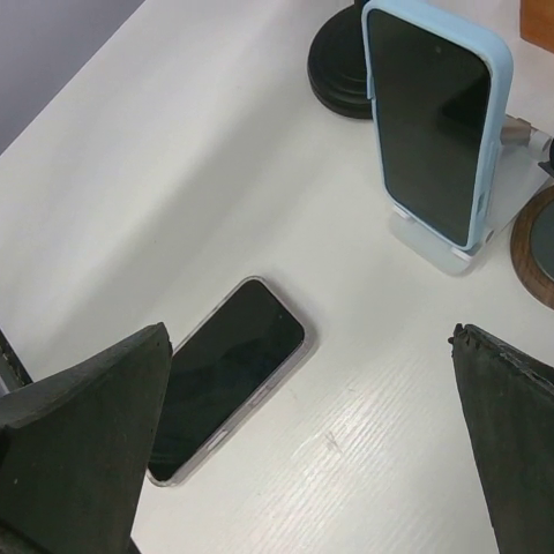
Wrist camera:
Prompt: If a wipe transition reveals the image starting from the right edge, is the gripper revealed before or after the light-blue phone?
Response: After

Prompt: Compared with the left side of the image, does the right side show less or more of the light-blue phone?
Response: More

